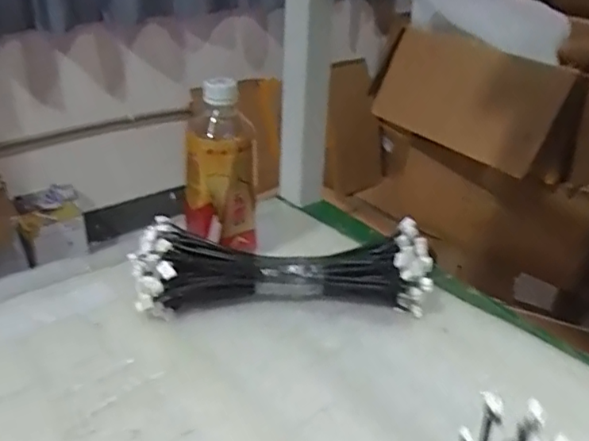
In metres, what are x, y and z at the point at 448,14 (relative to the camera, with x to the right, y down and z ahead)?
(0.410, -0.547, 1.544)

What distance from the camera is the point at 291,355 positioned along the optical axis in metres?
0.481

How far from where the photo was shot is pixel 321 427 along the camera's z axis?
41.9cm

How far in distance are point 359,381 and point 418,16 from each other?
51.62 inches

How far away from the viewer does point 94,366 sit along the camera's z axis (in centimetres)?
46.8

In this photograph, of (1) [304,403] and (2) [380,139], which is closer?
(1) [304,403]

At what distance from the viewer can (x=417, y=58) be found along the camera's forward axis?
153.8cm

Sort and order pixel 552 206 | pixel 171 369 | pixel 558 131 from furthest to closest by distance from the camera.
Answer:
pixel 552 206 → pixel 558 131 → pixel 171 369

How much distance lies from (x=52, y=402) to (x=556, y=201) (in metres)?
1.279

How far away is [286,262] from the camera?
54.1 centimetres

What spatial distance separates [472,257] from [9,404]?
56.56 inches

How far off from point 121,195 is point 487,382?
191.4cm

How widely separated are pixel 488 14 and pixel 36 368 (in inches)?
57.83

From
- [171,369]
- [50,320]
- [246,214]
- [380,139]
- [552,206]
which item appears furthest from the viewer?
[380,139]

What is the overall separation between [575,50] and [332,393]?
47.68 inches

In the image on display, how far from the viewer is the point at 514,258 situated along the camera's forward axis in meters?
1.575

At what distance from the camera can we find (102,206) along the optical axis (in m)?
2.183

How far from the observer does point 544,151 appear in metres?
1.310

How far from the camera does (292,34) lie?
25.89 inches

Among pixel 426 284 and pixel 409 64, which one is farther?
pixel 409 64

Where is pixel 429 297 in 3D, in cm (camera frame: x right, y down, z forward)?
(13.2, 7.5, 56.8)

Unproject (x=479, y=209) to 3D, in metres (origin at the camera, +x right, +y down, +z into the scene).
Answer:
(0.499, -0.029, 1.567)

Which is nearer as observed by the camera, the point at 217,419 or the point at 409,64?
the point at 217,419
